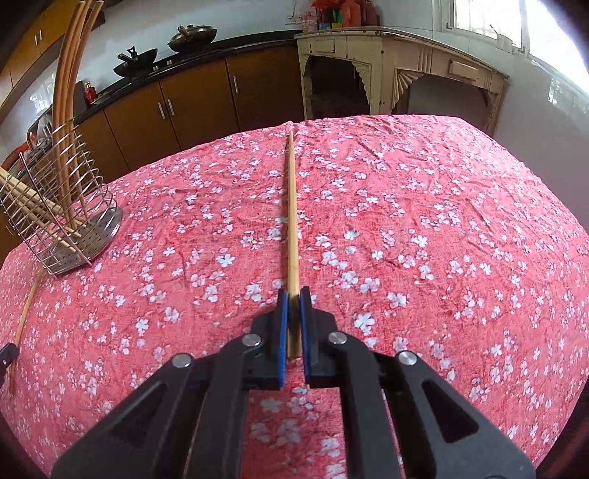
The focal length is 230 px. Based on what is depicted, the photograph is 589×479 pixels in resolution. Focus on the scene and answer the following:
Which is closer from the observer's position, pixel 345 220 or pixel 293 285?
pixel 293 285

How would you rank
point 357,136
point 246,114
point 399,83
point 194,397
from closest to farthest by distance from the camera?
point 194,397 → point 357,136 → point 399,83 → point 246,114

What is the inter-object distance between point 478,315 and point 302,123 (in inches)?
12.17

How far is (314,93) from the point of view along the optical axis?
0.981 metres

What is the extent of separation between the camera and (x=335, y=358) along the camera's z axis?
7.2 centimetres

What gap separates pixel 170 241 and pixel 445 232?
222 millimetres

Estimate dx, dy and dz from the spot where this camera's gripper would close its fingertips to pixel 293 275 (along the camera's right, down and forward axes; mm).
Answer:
(-1, -16, 4)

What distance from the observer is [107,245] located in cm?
16.9

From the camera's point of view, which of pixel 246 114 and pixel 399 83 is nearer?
pixel 399 83

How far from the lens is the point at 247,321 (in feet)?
0.395

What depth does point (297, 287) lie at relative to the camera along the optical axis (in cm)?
12.8

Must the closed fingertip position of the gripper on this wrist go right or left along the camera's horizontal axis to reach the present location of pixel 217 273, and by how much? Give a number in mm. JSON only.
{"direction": "left", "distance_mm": 51}

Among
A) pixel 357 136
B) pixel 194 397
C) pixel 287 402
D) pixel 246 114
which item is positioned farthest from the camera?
pixel 246 114

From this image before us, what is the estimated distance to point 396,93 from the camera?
497mm

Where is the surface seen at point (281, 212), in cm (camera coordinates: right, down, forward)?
(-1.0, -2.2, 17.5)

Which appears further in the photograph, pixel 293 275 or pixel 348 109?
pixel 348 109

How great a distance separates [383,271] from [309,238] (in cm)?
5.4

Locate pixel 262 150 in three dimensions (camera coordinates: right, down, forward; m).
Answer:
(-0.036, -0.105, 0.246)

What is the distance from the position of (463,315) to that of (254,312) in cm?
12.9

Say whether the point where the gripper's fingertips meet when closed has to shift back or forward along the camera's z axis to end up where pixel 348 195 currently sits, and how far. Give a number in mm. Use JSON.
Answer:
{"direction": "forward", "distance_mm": 55}

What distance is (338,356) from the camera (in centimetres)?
7.1

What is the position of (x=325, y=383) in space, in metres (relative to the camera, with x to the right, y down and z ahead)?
(0.011, 0.050, 0.067)

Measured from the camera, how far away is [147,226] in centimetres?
18.0

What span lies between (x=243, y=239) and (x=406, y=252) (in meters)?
0.115

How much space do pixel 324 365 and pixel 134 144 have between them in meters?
1.433

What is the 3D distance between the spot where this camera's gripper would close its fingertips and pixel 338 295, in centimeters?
2.5

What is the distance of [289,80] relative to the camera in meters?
1.039
